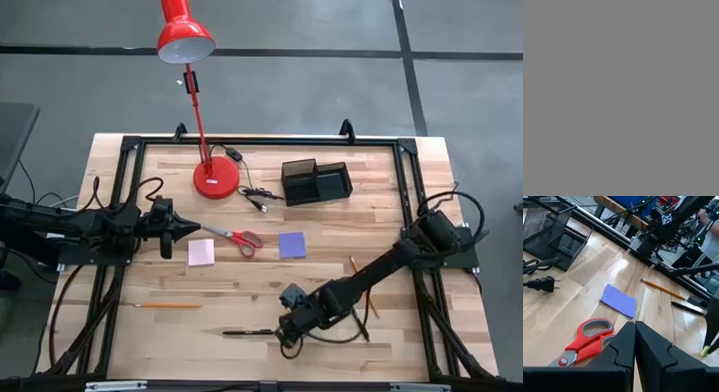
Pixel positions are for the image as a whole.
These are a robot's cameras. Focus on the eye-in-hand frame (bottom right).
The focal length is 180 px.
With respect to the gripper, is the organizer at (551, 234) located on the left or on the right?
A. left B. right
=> A
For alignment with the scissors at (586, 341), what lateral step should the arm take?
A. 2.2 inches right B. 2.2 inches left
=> B
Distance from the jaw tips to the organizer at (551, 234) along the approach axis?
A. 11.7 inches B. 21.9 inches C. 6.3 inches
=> A
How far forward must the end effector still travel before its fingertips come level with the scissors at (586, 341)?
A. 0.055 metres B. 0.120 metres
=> B
